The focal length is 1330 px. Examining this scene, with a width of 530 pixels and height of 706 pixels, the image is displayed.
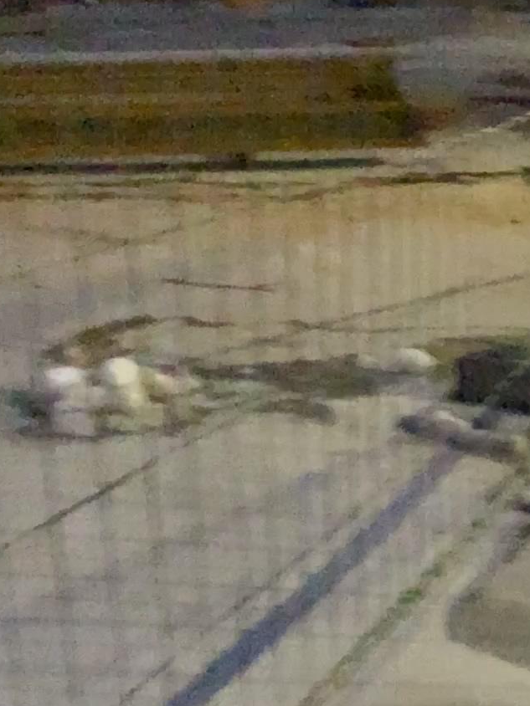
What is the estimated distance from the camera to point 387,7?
7.92 feet

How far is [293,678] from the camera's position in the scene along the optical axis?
2708 mm

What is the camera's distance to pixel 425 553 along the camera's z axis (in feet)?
10.5

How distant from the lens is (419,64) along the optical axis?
2.58 meters
